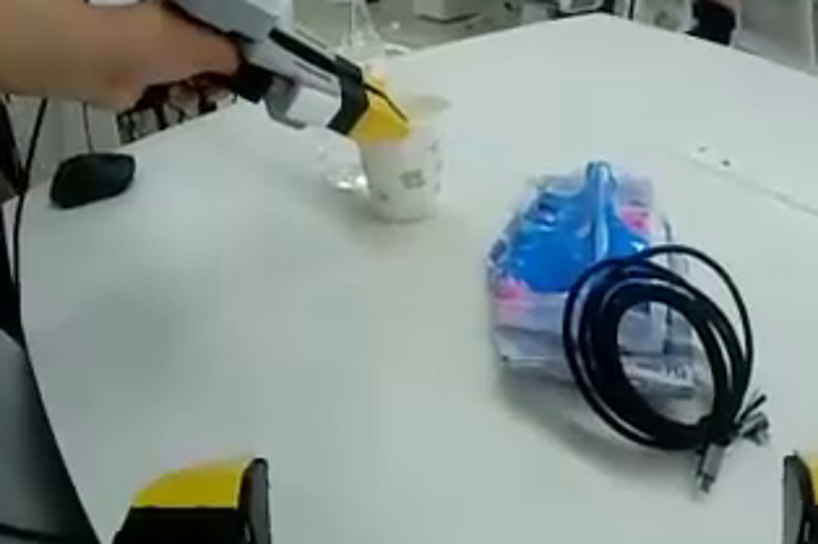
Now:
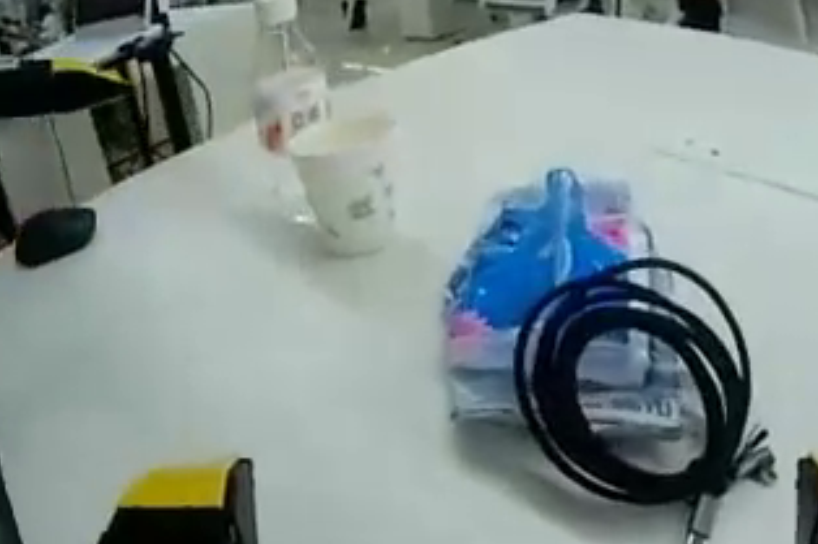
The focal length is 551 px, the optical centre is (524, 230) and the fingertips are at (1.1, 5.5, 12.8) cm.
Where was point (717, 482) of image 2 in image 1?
[722, 436]
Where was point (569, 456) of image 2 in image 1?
[605, 403]
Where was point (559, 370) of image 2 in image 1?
[604, 332]
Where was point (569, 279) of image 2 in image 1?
[608, 257]
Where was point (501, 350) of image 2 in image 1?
[543, 313]
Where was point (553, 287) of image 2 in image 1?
[594, 262]
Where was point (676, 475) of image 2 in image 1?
[689, 426]
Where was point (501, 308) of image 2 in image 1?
[540, 278]
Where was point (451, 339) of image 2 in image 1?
[497, 301]
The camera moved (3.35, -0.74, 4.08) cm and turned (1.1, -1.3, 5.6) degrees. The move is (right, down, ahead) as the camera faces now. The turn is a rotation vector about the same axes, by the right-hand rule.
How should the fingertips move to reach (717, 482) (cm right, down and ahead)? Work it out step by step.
Match in image 1: (722, 436)
Lens distortion: too large to triangulate
Depth by eye ≈ 20.0 cm
Right of the camera ≈ 8.0 cm
Down from the camera ≈ 10.4 cm
From the fingertips = (right, down, depth) − fingertips = (8.0, 10.4, 20.0) − (1.1, 5.5, 12.8) = (6.9, 4.9, 7.2) cm
If I closed now, would that point be between the fingertips? no
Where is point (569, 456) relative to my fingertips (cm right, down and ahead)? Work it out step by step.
Match in image 1: (605, 403)
Lens distortion: small
With the camera's turn undone = (605, 403) rotated by (-1.1, 1.3, -5.6) degrees = (636, 406)
Shift in x = 636 − 569 = 67 px
Pixels from centre = 636 − 524 = 112 px
Depth = (focal length × move right − pixels from centre × move ahead) ÷ shift = (551 × 3.35 − 112 × 4.08) ÷ 67 = (1845.85 − 456.96) ÷ 67 = 1388.89 ÷ 67 = 20.7 cm
Right of the camera ≈ 1.8 cm
Down from the camera ≈ 9.1 cm
From the fingertips = (right, down, depth) − fingertips = (1.8, 9.1, 20.7) − (1.1, 5.5, 12.8) = (0.7, 3.6, 7.9) cm
If I closed now, would that point be between the fingertips? no
